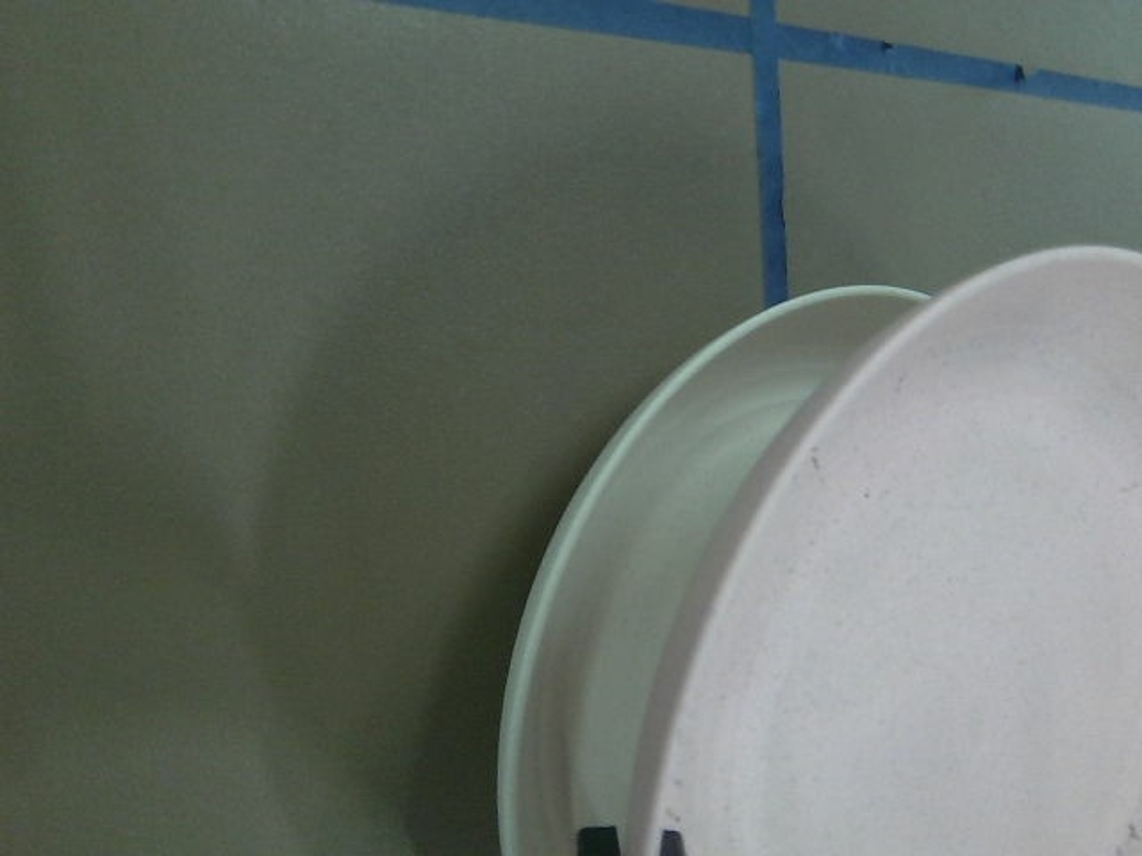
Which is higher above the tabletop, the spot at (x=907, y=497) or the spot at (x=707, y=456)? The spot at (x=907, y=497)
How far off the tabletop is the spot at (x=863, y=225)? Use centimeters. Around 0.0 centimeters
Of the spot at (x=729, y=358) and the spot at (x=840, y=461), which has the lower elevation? The spot at (x=729, y=358)
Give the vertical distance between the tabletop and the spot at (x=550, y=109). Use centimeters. Around 0.0 centimeters
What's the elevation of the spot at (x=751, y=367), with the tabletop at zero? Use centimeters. Around 2.5 centimeters
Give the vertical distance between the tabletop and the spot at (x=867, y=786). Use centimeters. Around 5.9 centimeters
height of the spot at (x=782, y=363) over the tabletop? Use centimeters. Around 2.4 centimeters
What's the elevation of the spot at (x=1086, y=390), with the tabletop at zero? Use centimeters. Around 7.0 centimeters
